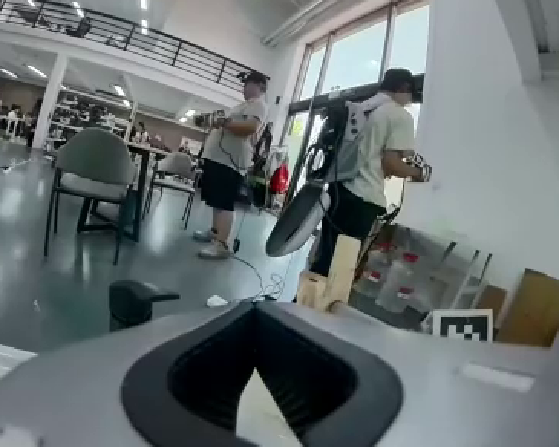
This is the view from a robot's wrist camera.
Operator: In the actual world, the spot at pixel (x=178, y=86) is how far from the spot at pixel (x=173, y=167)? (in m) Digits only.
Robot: 3.83
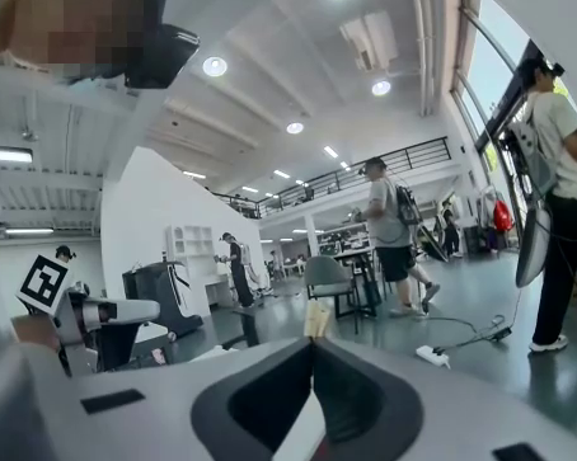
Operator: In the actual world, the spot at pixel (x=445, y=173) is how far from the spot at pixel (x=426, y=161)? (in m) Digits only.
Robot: 0.76
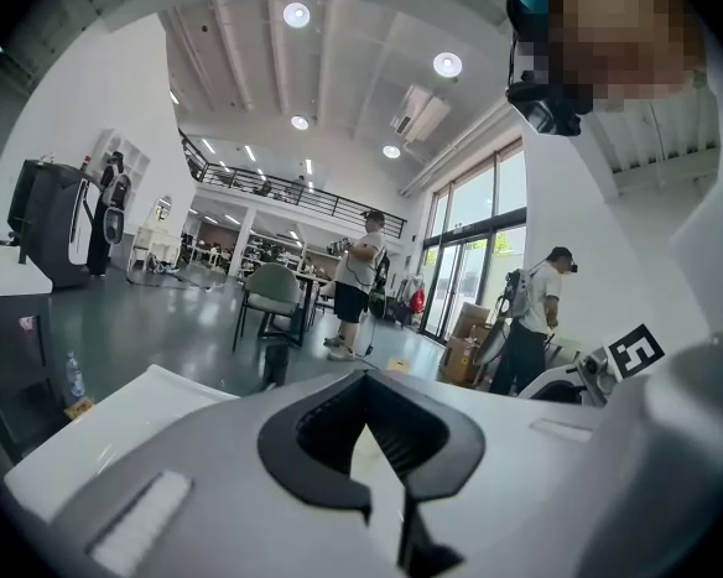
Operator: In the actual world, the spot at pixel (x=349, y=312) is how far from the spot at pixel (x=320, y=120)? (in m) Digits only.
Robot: 6.98
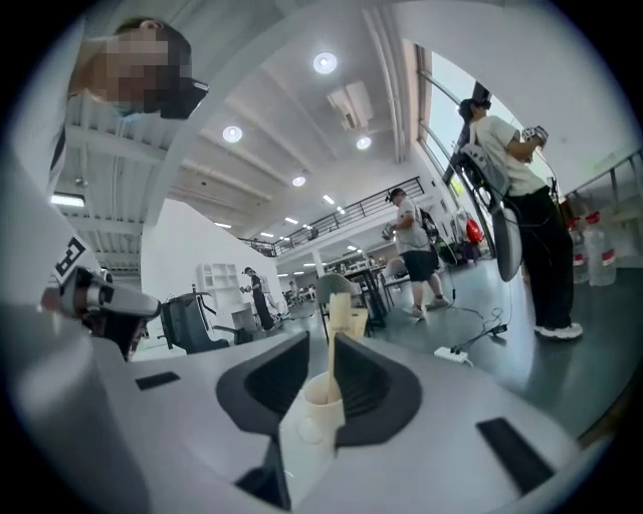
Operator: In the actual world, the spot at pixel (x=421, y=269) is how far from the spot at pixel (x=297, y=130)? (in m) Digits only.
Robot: 6.12
